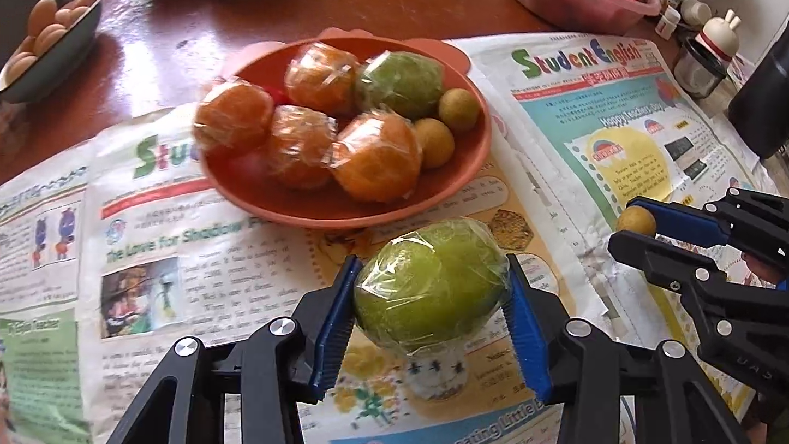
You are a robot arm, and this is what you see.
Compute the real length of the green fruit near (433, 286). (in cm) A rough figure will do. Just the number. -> 5
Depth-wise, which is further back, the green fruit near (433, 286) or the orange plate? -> orange plate
